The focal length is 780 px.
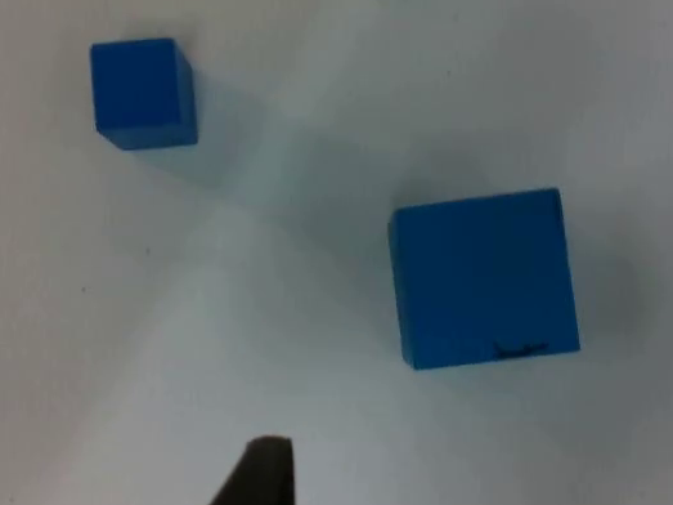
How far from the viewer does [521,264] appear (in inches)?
9.34

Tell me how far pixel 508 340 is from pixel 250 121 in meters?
0.125

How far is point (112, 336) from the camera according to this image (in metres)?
0.283

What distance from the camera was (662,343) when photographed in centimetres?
28.4

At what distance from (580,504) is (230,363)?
0.134 meters

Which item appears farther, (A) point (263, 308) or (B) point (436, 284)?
(A) point (263, 308)

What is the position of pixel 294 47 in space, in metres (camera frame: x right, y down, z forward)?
(-0.016, -0.076, 0.293)

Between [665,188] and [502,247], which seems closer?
[502,247]

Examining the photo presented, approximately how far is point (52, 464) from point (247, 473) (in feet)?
0.673

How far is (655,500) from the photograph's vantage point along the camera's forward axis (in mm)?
278

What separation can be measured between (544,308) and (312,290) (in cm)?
8.7

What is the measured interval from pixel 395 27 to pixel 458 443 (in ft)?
0.504

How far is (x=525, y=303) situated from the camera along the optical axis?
23.6 centimetres

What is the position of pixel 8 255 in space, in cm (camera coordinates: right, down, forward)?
(-11.9, 0.1, 28.6)

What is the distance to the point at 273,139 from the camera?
0.952ft

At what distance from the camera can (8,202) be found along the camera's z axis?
28.7cm

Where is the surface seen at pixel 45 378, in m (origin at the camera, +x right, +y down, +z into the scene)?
(-0.105, 0.045, 0.282)

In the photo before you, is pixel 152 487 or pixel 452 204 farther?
pixel 152 487

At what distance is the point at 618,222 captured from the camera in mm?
288

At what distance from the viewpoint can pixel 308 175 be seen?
289 millimetres

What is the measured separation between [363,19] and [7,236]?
0.153m
